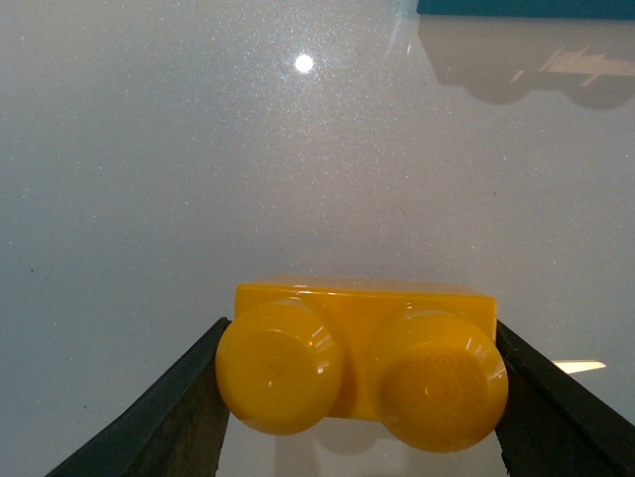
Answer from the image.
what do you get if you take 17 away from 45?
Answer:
28
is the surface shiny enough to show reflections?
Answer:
yes, it is
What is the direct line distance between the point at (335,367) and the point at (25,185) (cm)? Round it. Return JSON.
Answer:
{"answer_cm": 14}
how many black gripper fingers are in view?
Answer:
two
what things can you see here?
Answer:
a yellow-orange block with round studs, black gripper fingers, part of a teal object, a shiny grey surface
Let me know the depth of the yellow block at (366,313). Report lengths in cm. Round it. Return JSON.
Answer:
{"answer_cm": 9}
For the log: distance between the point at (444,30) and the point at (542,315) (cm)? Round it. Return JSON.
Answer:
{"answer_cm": 10}
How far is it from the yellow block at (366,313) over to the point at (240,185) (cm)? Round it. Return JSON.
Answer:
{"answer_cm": 8}
